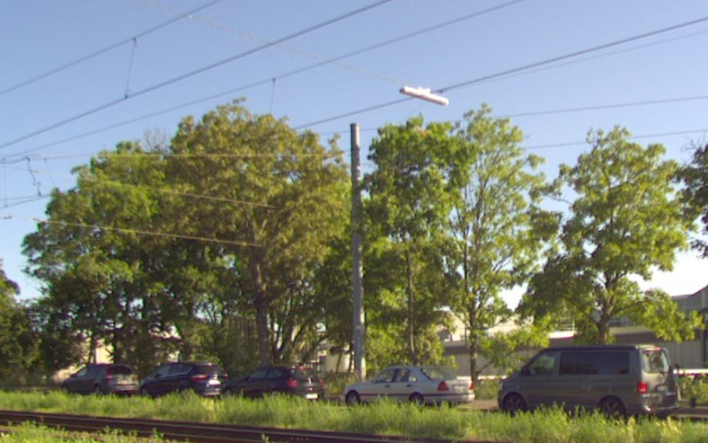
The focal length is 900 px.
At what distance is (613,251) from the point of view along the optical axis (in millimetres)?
31188

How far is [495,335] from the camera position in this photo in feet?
125

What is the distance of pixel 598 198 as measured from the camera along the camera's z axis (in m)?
35.0

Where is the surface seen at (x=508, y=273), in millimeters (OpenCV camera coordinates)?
(6226, 2009, 35507)

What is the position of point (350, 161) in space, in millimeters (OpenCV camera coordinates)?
(-62, -2397, 38301)

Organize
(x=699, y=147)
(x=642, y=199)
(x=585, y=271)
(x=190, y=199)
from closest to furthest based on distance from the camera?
1. (x=699, y=147)
2. (x=585, y=271)
3. (x=642, y=199)
4. (x=190, y=199)

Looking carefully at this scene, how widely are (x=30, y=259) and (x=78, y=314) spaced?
33.3ft

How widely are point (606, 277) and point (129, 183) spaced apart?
1129 inches

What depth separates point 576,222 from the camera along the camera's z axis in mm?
35801

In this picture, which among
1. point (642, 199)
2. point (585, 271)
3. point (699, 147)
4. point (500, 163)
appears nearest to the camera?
point (699, 147)

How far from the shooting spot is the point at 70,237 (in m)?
54.3

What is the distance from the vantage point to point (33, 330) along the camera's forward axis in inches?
2525

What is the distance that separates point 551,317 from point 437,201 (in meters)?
6.04

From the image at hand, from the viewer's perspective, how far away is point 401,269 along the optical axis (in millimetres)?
36673

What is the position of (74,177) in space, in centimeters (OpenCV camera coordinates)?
(-1382, -199, 4644)

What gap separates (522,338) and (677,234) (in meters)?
9.56

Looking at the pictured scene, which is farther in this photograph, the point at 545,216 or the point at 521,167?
the point at 521,167

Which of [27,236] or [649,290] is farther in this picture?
[27,236]

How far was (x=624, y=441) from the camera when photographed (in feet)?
44.0

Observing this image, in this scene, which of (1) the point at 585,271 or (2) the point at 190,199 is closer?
(1) the point at 585,271

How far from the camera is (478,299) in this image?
38.7m

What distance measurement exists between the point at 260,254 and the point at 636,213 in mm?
17060

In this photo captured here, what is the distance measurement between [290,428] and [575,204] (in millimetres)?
20187
